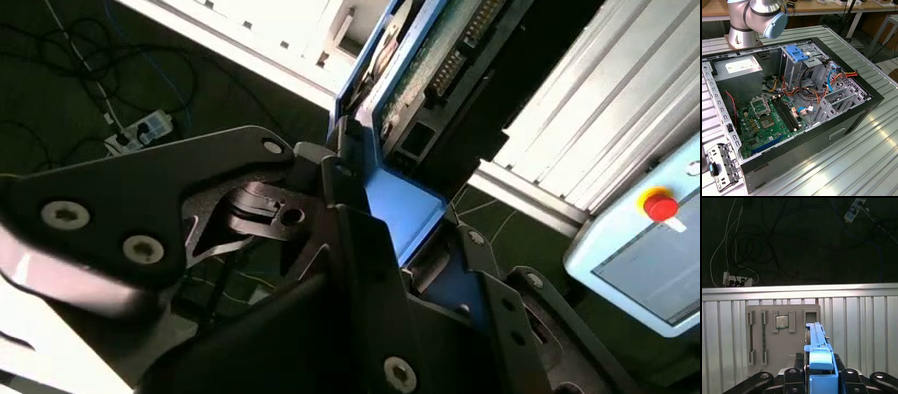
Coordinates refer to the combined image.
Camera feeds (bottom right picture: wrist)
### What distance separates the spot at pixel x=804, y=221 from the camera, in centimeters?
~128.9 cm

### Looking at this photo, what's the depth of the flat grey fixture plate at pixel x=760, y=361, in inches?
~17.8 in

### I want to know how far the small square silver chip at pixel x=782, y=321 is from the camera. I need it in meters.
~0.444 m

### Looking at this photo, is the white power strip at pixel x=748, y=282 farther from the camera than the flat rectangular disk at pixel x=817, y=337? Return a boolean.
true

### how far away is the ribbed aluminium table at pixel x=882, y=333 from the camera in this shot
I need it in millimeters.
~453 mm

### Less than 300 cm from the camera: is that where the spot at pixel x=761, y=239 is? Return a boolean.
true

